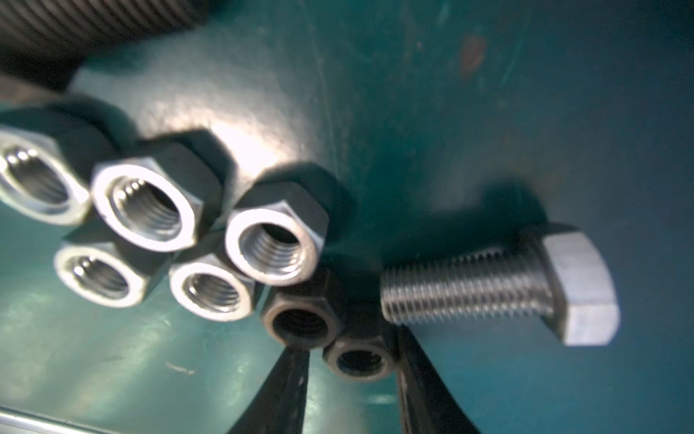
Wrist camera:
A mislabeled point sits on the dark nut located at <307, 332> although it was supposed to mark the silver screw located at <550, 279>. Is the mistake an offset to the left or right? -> Left.
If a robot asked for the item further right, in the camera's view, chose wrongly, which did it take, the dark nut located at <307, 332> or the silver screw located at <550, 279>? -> The dark nut.
